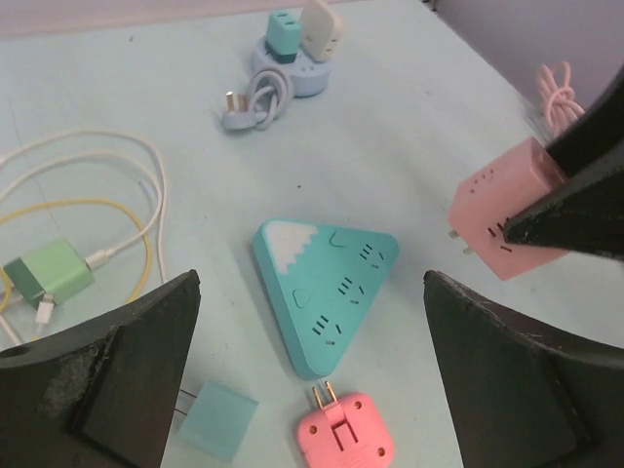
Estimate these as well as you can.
**Question:** As the camera sees it, on which side, left or right, is the green charger located at (53,268) free to be touched without a sideways swipe also catching the pink plug located at (345,434)?
**Answer:** left

**Question:** Suppose the light blue plug located at (285,28) and the pink plug located at (345,434) traded spots. Would the light blue plug located at (285,28) then be farther from the camera than the pink plug located at (345,434)?
**Answer:** no

**Question:** If a robot that mixes up left and right were told to grab the one on the right in this view, which of the green charger located at (53,268) or the pink plug located at (345,434) would it grab?
**Answer:** the green charger

**Question:** If the gripper traveled in a straight line from the camera to each object, which trip would be shorter, the light blue plug located at (285,28) or the green charger located at (53,268)?
**Answer:** the green charger

